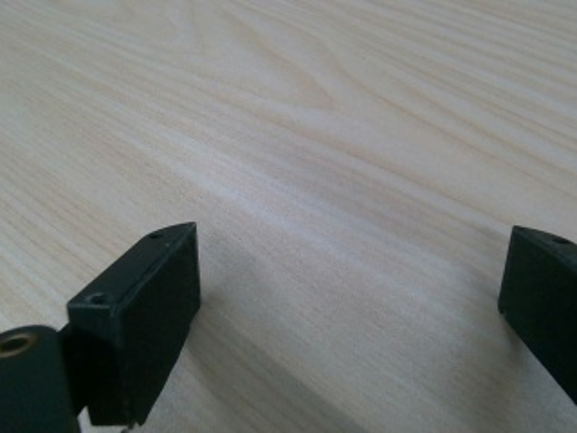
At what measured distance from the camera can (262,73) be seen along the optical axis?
14.6 cm

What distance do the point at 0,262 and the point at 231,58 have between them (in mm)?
101

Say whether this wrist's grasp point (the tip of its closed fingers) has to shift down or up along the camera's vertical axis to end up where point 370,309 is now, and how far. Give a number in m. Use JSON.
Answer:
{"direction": "down", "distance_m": 0.018}

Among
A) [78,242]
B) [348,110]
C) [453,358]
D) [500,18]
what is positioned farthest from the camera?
[500,18]

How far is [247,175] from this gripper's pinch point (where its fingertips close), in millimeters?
36

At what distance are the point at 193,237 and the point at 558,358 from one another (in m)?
0.075

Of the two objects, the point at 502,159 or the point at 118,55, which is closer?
the point at 502,159

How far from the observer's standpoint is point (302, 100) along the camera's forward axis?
0.455 feet

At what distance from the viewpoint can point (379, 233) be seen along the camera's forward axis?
11.2 centimetres

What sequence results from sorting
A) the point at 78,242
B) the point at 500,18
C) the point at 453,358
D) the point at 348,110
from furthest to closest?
the point at 500,18 > the point at 348,110 > the point at 78,242 > the point at 453,358

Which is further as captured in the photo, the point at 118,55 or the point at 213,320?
the point at 118,55

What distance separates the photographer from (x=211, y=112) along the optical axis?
13.7 centimetres

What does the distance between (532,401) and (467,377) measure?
1.5 centimetres

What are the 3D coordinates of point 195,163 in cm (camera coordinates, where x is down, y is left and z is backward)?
(-1.7, 2.9, -12.7)

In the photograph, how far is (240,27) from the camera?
160 mm

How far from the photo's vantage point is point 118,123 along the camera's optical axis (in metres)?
0.137

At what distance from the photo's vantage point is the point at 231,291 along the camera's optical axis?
0.106 meters

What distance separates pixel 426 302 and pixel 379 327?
0.015 metres

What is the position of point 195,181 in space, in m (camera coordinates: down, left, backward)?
(-0.011, 0.029, -0.124)

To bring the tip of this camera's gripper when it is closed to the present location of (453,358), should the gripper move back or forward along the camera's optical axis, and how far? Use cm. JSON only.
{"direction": "back", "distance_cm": 1.7}

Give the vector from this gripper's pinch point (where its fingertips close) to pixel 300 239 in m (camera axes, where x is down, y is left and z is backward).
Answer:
(0.000, 0.012, -0.001)

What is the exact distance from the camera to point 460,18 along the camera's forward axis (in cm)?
15.8

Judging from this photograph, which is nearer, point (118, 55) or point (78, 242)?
point (78, 242)

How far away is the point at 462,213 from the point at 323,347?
5.7cm

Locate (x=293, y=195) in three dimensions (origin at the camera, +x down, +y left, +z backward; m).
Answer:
(-0.006, -0.002, -0.119)

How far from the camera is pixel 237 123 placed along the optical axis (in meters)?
0.135

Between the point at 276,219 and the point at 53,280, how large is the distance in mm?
63
